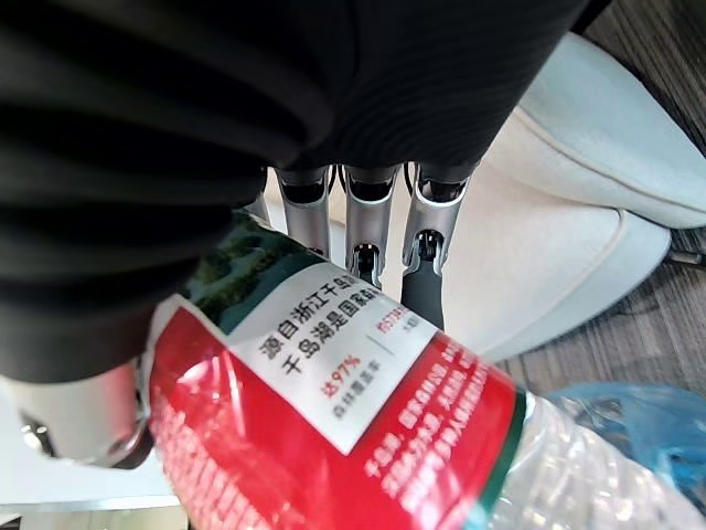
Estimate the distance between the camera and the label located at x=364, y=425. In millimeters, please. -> about 65 millimeters
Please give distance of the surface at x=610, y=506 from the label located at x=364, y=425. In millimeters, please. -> about 49 millimeters
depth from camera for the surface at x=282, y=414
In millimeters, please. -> about 65 millimeters
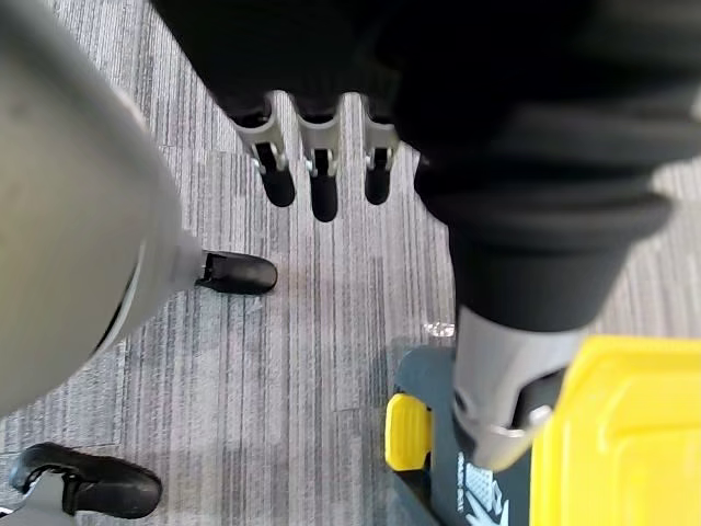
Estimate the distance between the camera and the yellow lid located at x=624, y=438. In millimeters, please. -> about 226 millimeters
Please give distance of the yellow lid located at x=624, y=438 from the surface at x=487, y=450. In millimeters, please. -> about 183 millimeters
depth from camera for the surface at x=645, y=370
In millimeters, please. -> about 241 millimeters
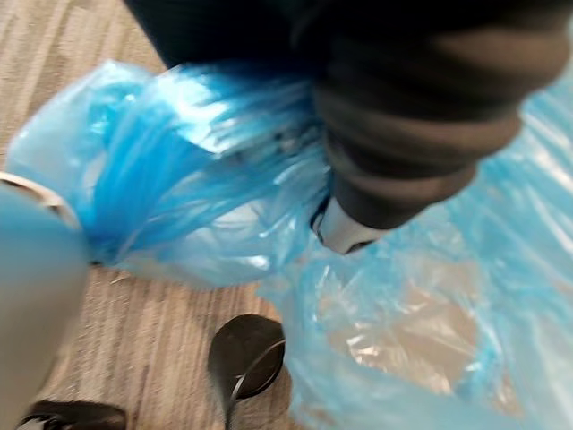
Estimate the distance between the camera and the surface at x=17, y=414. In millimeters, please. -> about 86 millimeters
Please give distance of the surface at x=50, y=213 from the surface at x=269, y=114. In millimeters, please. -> about 83 millimeters
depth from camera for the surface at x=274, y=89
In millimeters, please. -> about 78 millimeters
